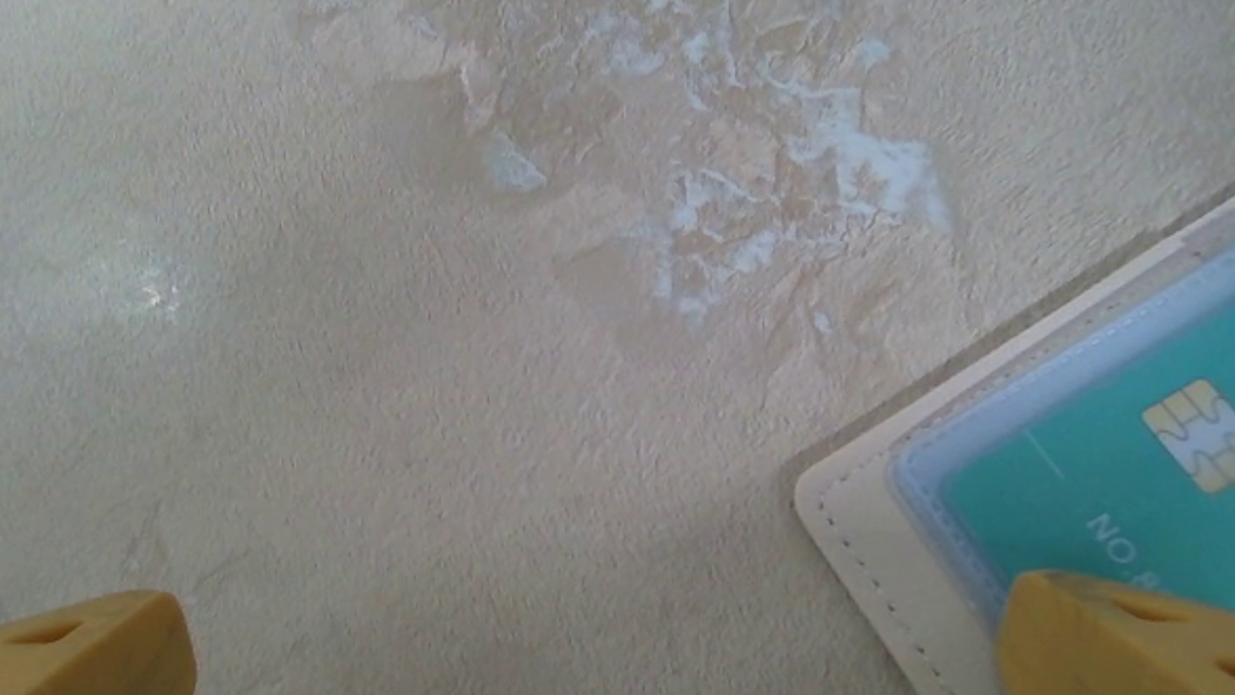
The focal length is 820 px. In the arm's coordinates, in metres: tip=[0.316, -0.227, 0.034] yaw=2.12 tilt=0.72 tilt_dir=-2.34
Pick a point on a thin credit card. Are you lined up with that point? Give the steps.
Thin credit card: pixel (1122, 475)
Where the gripper would land if lowered straight down: (613, 601)
Offset right in the image: about 0.062 m
Offset up in the image: about 0.016 m
Image right, in the arm's axes = (cos(yaw), sin(yaw)) = (cos(2.12), sin(2.12)) = (-0.522, 0.853)
Image up, in the arm's axes = (-sin(yaw), cos(yaw)) = (-0.853, -0.522)
Move = offset right * image right + offset up * image up = 0.062 * (-0.522, 0.853) + 0.016 * (-0.853, -0.522) = (-0.046, 0.045) m
Target = tip + move = (0.316, -0.227) + (-0.046, 0.045) = (0.270, -0.182) m
Distance to move = sqrt((-0.046)^2 + 0.045^2) = 0.064 m
Lined up (within 0.02 m)? 0.064 >= 0.02, so no
